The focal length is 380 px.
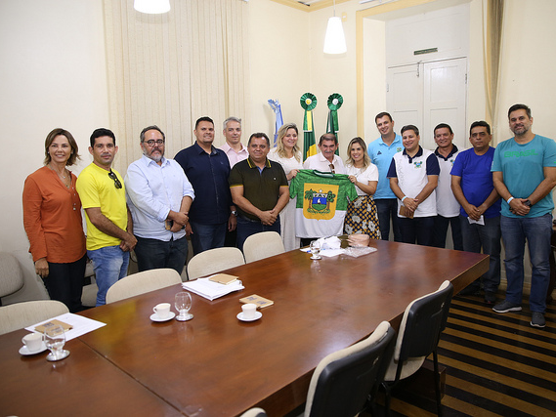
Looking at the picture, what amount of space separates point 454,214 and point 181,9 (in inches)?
162

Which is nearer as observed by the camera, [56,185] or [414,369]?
[414,369]

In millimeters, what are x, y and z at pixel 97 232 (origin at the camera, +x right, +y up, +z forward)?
(-1429, -194, 3093)

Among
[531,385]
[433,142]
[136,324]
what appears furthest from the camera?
[433,142]

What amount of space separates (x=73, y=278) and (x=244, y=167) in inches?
72.1

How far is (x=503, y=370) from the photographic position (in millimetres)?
2836

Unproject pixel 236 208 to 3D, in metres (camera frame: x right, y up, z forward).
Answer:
(-0.43, 0.00, 4.04)

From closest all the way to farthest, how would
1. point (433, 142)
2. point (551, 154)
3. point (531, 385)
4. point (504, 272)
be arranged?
1. point (531, 385)
2. point (551, 154)
3. point (504, 272)
4. point (433, 142)

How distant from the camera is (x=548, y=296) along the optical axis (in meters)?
4.23

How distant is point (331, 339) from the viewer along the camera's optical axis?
5.33 feet

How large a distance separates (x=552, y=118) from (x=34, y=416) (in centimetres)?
519

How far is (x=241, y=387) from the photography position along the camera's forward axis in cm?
130

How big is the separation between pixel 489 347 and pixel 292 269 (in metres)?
1.94

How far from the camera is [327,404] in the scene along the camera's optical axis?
52.6 inches

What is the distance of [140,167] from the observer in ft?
11.2

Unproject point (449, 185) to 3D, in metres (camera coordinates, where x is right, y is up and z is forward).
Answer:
(2.03, 0.28, 4.46)

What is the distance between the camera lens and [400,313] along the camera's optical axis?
188cm

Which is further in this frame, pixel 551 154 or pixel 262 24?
pixel 262 24

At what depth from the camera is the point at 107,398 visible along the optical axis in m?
1.27

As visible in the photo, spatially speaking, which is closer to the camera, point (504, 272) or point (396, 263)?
point (396, 263)

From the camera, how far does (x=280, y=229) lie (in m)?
4.33

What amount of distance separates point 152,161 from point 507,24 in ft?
14.3

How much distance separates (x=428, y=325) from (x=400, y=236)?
2.92 meters
